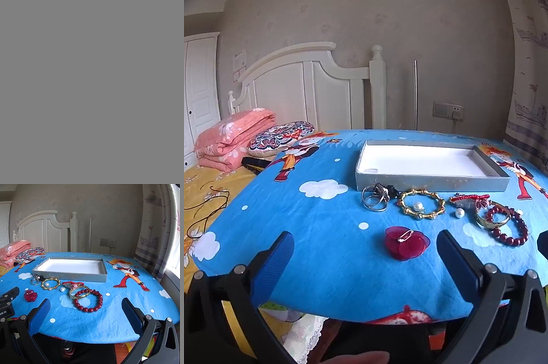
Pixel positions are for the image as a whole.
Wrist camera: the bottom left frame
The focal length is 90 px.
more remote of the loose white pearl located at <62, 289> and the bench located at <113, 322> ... The loose white pearl.
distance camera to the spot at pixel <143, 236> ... 531 millimeters.
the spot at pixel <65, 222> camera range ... 893 millimeters.
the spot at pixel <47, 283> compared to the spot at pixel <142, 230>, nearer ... The spot at pixel <47, 283>.
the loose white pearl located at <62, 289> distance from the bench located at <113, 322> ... 166 millimeters.
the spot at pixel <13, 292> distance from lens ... 110 millimeters.
